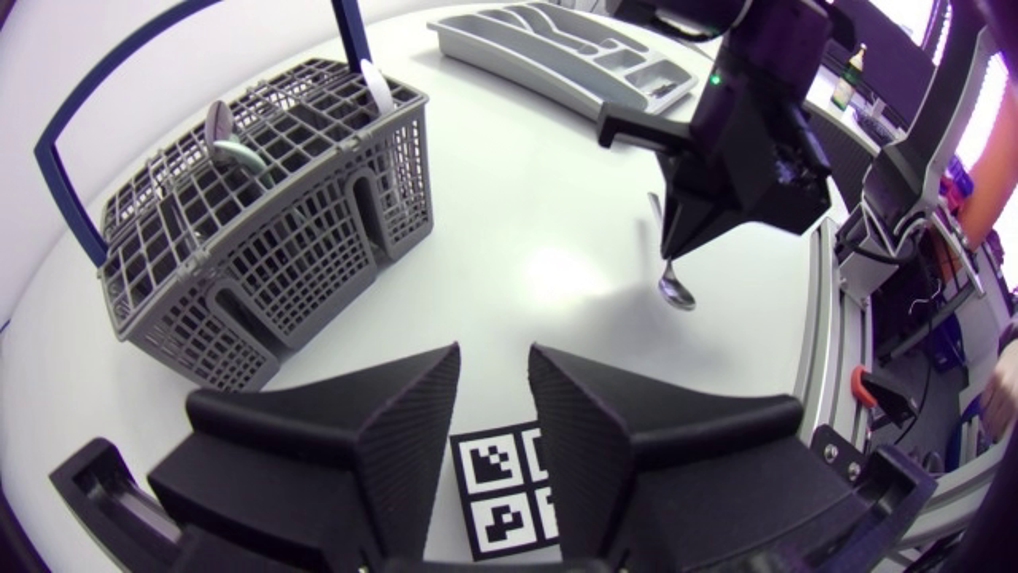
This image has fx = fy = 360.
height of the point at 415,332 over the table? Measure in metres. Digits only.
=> 0.000
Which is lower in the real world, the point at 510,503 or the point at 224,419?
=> point at 510,503
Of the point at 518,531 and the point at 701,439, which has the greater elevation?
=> point at 701,439
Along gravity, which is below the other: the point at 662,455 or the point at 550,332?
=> point at 550,332
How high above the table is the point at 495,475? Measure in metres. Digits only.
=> 0.059
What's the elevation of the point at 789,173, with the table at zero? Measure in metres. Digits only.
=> 0.161
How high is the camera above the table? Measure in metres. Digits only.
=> 0.223
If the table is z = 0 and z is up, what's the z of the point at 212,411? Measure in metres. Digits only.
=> 0.179
